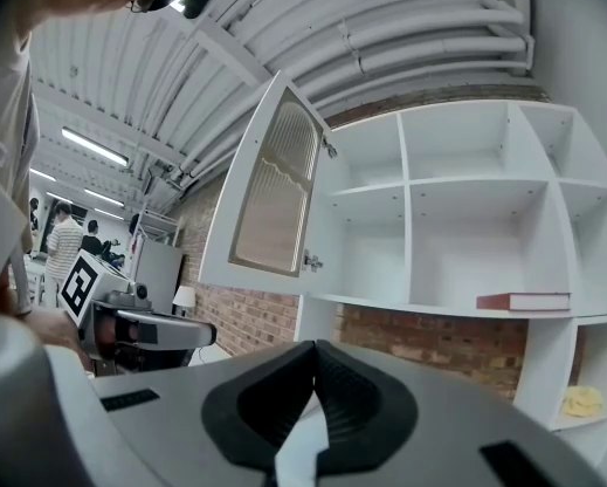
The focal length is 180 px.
the surface at (227, 117) distance from viewpoint = 1.274 meters.
estimated depth of the door at (277, 187) = 0.433 meters.
lens-to-surface at (275, 149) distance = 0.428 meters.
